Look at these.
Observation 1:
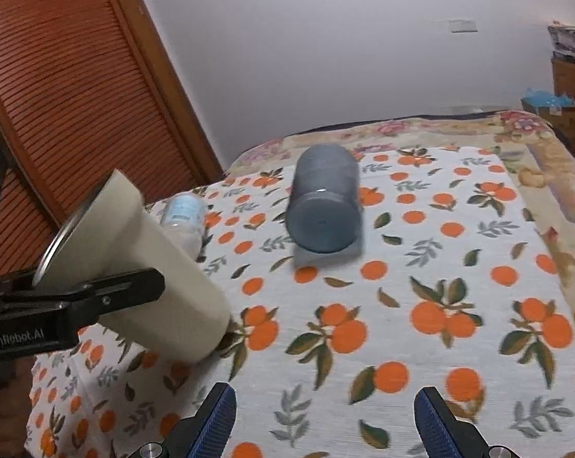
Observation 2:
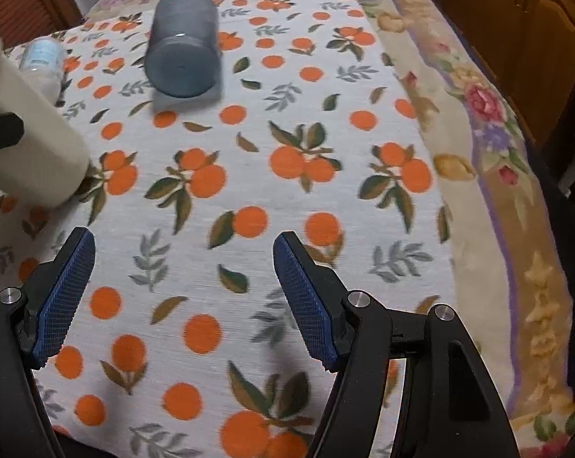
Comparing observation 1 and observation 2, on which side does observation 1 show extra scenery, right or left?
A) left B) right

A

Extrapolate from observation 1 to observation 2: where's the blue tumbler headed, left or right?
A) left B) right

A

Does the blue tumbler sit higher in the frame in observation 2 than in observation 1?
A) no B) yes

B

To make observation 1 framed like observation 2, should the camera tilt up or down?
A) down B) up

A

